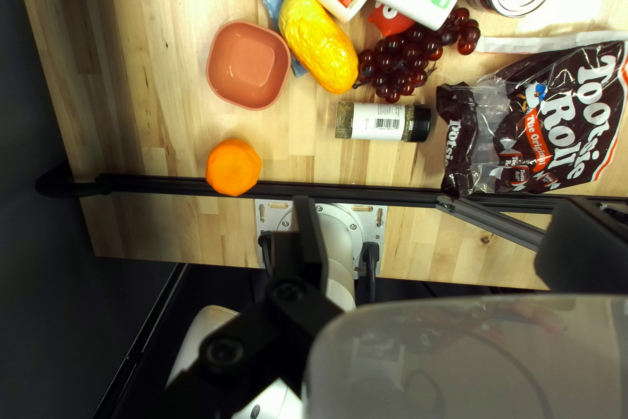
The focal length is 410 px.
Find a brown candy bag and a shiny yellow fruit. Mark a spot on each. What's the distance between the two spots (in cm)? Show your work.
Brown candy bag: pixel (534, 120), depth: about 44.6 cm
Shiny yellow fruit: pixel (320, 44), depth: about 43.7 cm
Difference in the image plane: about 24.6 cm
Depth difference = 44.6 - 43.7 = 0.9 cm
Distance = sqrt(difference in the image plane^2 + depth difference^2) = sqrt(24.6^2 + 0.9^2) = 24.6 cm
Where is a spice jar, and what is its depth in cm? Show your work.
Location: (368, 121)
Opposite edges: (336, 119), (430, 124)
Size in the image = sqrt((430 - 336)^2 + (124 - 119)^2) = 94 px
Physical size: about 10.6 cm
Distance = focal length * physical size / size in the image = 410 * 10.6 / 94 = 46.2 cm
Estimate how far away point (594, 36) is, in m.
0.401
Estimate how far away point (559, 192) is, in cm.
51.7
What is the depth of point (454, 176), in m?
0.481
